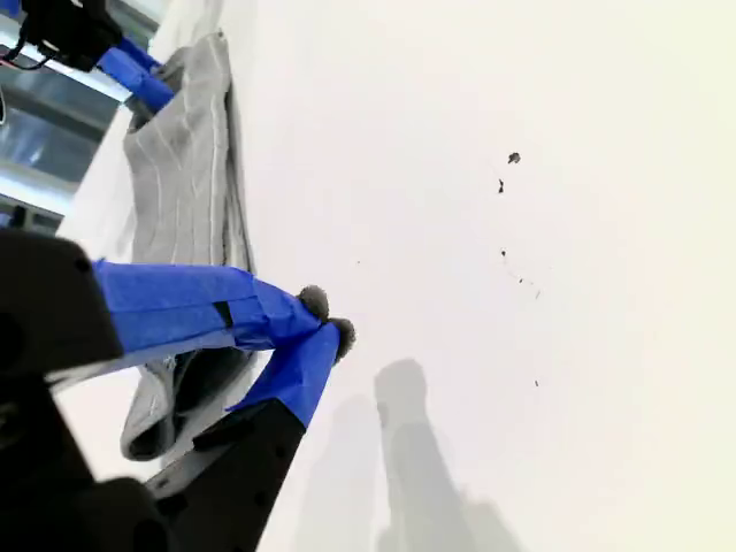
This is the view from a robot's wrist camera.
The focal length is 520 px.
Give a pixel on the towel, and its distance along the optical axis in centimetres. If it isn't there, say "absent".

[189, 173], 34.9 cm

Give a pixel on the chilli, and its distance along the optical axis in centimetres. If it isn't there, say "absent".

absent

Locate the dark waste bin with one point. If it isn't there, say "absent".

absent

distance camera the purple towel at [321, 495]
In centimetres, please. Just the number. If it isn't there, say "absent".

absent

